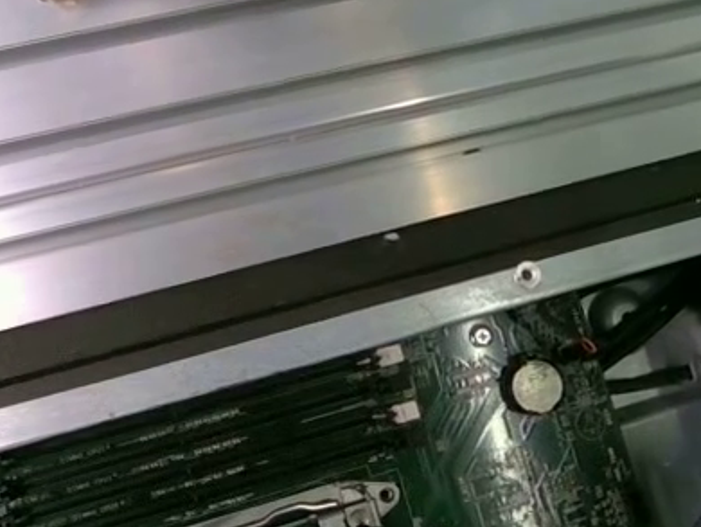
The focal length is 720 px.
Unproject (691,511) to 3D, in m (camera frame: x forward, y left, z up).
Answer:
(0.296, -0.139, -0.102)

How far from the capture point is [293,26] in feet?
1.026

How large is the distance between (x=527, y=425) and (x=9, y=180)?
0.746ft

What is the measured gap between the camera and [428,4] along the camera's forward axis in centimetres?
32.5

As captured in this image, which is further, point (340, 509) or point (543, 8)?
point (543, 8)

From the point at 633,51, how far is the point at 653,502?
201 mm

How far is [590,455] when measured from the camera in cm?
27.9

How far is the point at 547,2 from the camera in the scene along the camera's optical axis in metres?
0.334

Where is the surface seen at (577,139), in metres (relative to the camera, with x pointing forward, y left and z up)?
(0.327, -0.102, 0.055)

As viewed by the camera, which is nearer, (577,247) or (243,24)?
(577,247)

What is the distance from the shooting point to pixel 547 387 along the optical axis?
27.4 centimetres

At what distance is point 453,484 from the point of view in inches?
10.55

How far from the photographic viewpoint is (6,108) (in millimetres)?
286

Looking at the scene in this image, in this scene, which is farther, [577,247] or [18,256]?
[18,256]

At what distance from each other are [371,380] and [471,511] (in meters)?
0.062

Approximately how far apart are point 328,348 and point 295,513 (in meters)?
0.154

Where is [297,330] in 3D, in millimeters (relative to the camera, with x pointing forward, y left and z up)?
(119, 9, -11)

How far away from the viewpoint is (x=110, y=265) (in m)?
0.285

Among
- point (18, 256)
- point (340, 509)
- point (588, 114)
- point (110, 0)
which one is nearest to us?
point (340, 509)

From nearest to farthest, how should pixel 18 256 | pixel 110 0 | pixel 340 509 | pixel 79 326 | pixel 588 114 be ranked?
pixel 79 326 < pixel 340 509 < pixel 18 256 < pixel 110 0 < pixel 588 114

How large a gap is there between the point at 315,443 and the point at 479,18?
0.660 ft

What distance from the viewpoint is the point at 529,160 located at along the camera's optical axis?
322 mm

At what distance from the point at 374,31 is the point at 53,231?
0.162 metres
